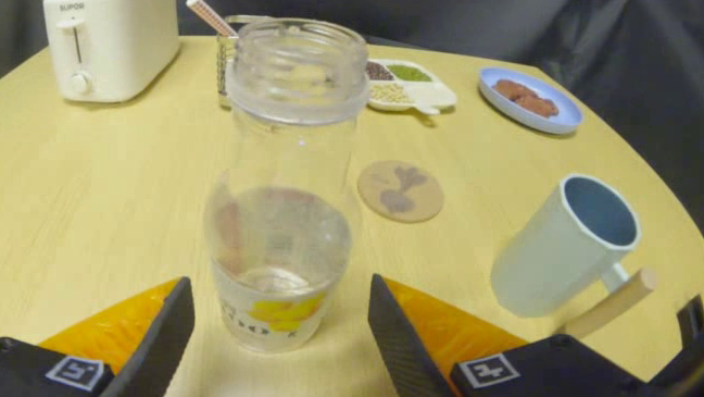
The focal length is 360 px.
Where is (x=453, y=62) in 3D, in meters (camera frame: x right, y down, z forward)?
(0.214, -0.300, 0.648)

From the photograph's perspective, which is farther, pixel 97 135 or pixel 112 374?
pixel 97 135

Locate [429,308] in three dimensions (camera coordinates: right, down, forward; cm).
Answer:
(3.0, 4.7, 12.6)

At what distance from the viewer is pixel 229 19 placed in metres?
0.359

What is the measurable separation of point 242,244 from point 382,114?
358mm

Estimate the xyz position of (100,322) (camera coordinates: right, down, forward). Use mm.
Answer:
(-81, 53, 92)

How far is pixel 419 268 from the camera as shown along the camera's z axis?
26.5 centimetres

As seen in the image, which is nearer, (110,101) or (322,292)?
(322,292)

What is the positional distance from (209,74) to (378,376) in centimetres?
45.6

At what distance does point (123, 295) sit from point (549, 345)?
0.228 m

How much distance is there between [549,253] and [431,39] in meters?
0.745

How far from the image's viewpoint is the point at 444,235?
29.4 cm

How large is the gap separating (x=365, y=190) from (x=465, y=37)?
2.315 ft

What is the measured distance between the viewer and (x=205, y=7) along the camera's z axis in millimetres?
259

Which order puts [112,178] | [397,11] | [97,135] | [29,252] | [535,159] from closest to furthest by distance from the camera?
[29,252]
[112,178]
[97,135]
[535,159]
[397,11]

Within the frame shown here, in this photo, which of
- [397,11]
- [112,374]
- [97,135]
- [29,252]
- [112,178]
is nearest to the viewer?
[112,374]

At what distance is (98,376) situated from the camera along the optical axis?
6.1 cm

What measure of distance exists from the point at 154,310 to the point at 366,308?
0.153 metres

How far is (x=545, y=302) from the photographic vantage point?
23.6cm

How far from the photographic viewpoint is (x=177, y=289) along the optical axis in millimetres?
125

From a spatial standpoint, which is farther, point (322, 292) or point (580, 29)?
point (580, 29)

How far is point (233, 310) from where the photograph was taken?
15.1cm

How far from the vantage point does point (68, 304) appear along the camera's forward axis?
169mm
